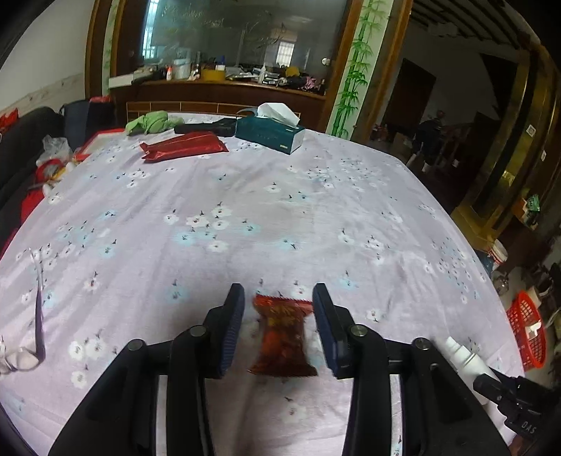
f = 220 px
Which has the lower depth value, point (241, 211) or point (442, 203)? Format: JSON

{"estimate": "point (241, 211)"}

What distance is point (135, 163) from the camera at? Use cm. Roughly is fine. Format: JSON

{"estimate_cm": 33}

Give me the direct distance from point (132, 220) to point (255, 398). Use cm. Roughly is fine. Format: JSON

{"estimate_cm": 25}

